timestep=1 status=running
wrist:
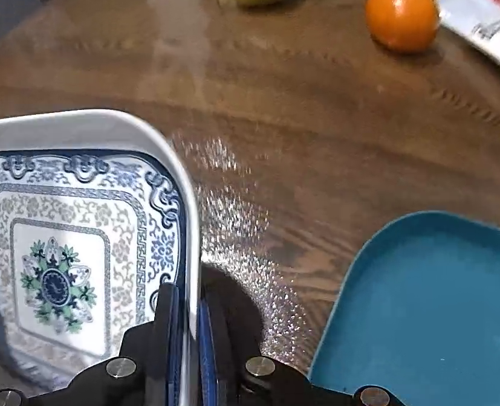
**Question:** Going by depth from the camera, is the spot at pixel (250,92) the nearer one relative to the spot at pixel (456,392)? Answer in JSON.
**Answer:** {"estimate": false}

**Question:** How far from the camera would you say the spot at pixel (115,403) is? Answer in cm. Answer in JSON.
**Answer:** {"estimate_cm": 6.5}

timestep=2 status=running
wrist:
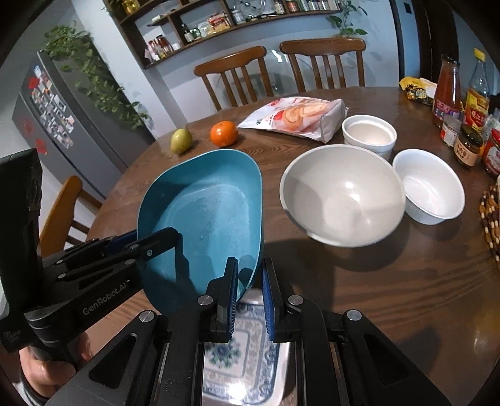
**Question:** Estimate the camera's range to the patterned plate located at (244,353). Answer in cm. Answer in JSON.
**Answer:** {"estimate_cm": 16.6}

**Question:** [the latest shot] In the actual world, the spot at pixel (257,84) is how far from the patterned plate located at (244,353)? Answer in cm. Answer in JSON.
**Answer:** {"estimate_cm": 140.9}

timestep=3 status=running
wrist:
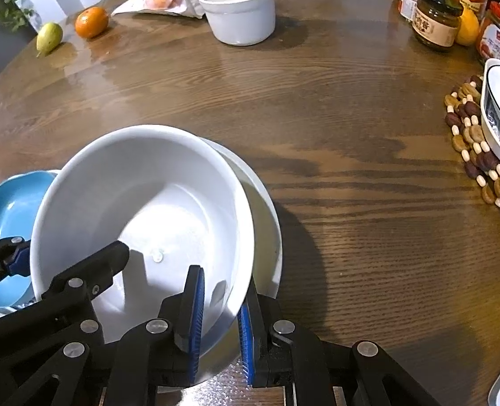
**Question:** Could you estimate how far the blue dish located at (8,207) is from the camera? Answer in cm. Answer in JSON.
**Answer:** {"estimate_cm": 20.4}

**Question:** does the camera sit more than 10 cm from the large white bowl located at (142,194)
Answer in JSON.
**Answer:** {"estimate": true}

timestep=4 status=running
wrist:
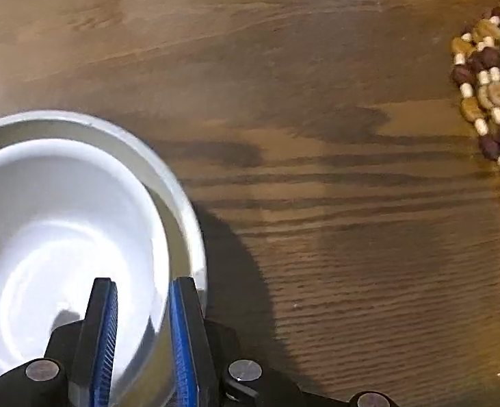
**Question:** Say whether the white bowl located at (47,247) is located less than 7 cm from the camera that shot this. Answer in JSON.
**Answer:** {"estimate": false}

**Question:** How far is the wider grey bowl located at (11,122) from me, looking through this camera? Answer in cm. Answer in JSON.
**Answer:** {"estimate_cm": 15.2}

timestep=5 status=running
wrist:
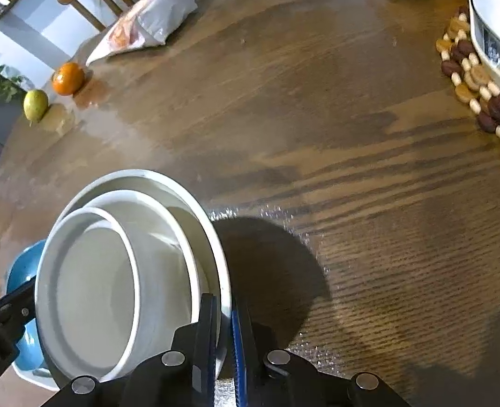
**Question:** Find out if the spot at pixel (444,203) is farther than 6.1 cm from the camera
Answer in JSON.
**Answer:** {"estimate": true}

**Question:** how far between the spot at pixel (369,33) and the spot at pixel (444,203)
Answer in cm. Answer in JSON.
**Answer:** {"estimate_cm": 16.5}

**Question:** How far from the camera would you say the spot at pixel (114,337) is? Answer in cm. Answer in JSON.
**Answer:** {"estimate_cm": 13.9}

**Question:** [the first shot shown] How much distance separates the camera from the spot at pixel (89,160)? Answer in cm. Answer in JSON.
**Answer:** {"estimate_cm": 13.3}

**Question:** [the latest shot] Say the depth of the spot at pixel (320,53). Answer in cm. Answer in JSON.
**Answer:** {"estimate_cm": 22.0}

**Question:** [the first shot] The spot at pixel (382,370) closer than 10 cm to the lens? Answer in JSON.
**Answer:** {"estimate": false}

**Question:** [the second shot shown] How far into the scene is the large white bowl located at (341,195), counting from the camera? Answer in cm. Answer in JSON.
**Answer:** {"estimate_cm": 23.3}

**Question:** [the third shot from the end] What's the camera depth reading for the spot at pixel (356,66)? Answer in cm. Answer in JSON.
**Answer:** {"estimate_cm": 24.1}

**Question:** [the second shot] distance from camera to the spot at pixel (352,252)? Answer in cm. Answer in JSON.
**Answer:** {"estimate_cm": 19.7}

